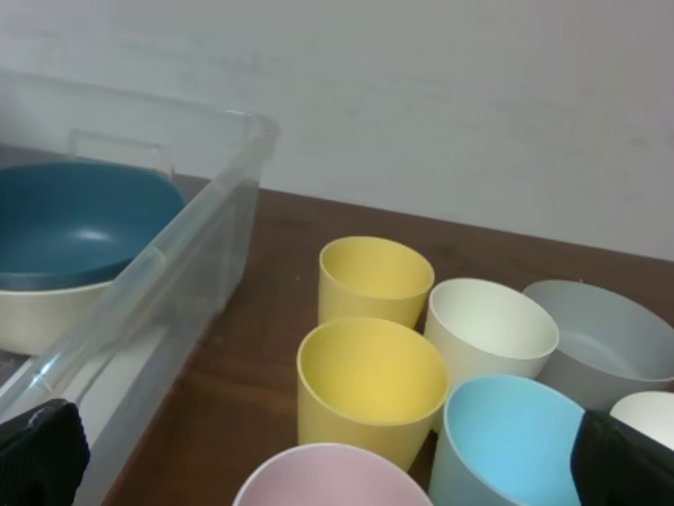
Range to point 268,297? Reply in plain English. The image puts point 268,297 at a depth of 17.0 inches.
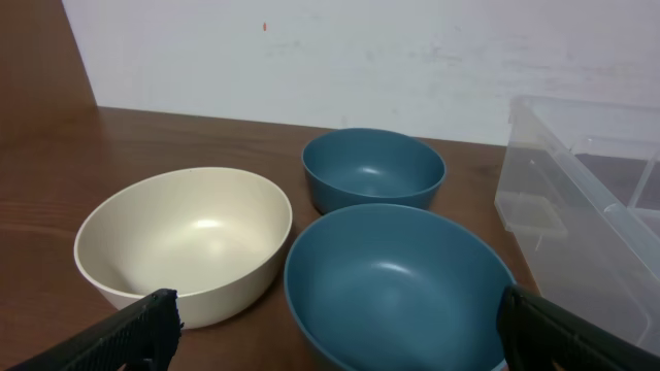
Range to point 551,312? Reply in plain English. The image puts point 551,312 at a depth of 3.0 inches.
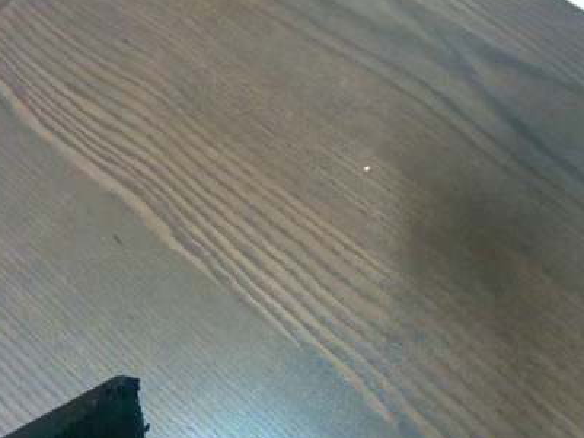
Range to point 16,153? Reply in plain English. The image puts point 16,153 at a depth of 15.2 inches.
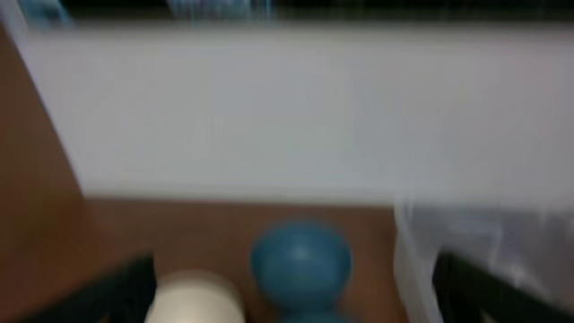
Range to point 482,228? Reply in plain English. The image puts point 482,228 at a depth of 19.2 inches.
